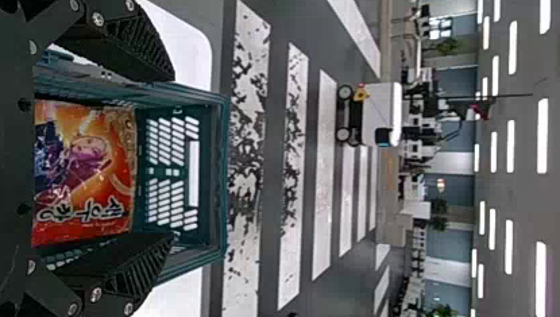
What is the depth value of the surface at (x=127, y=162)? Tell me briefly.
1.2 ft.

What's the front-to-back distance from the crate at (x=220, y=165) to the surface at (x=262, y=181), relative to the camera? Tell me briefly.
My estimate is 5.9 ft.

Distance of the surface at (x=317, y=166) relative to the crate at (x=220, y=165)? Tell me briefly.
I get 9.2 ft.

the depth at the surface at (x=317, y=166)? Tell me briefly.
Its depth is about 10.2 ft.

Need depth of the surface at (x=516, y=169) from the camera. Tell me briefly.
Approximately 20.9 ft.

